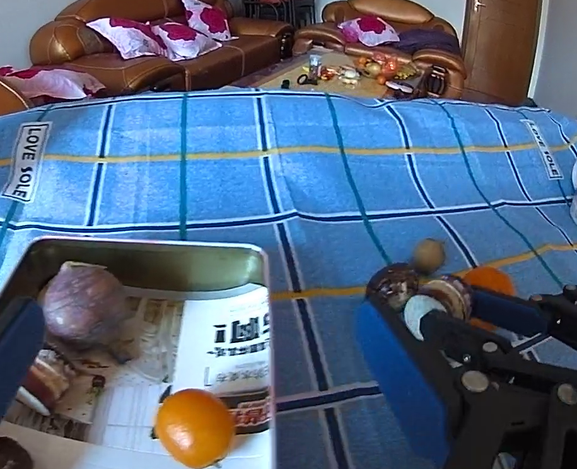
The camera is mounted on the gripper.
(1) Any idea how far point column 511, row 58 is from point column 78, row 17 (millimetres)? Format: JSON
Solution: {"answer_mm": 4137}
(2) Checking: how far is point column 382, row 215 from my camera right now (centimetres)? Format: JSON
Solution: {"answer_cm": 33.9}
